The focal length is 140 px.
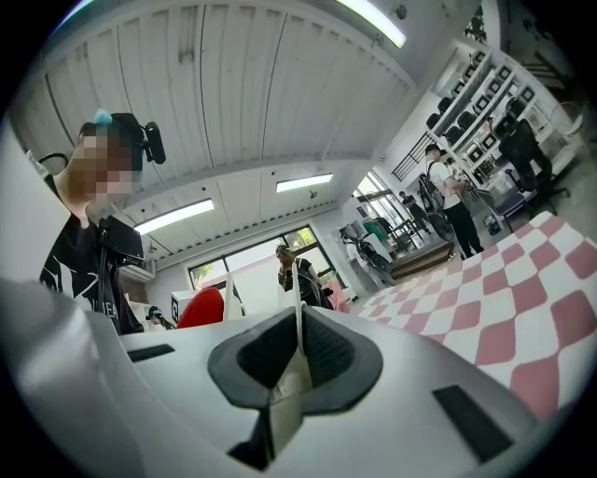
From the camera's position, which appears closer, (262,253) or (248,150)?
(248,150)

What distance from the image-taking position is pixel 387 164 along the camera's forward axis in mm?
6028

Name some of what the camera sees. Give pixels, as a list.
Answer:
- backpack (299, 303)

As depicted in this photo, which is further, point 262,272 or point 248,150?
point 262,272

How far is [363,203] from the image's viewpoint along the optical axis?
490.4cm

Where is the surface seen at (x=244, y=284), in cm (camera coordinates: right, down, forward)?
(-127.6, 110.4, 305.4)

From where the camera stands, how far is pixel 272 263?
3.436 meters

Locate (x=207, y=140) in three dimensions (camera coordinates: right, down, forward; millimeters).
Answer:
(-1073, -1117, 1277)

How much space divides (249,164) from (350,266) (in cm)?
296.0

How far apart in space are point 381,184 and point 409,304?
6.813m

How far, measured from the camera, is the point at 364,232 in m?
3.950

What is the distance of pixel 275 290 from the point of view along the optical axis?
10.386ft

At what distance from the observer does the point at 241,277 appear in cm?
309.3

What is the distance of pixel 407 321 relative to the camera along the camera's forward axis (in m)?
0.297

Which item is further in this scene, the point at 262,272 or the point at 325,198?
the point at 325,198

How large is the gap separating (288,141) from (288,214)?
81.86 inches

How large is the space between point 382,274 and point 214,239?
3779 mm

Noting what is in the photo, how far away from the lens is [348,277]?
3437 mm
